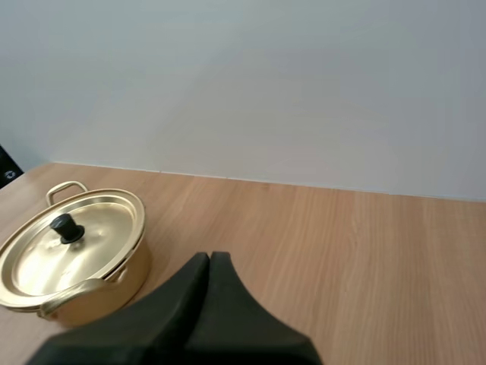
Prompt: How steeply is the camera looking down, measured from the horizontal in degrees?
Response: 36°.

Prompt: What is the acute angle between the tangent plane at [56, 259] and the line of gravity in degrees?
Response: 81°.

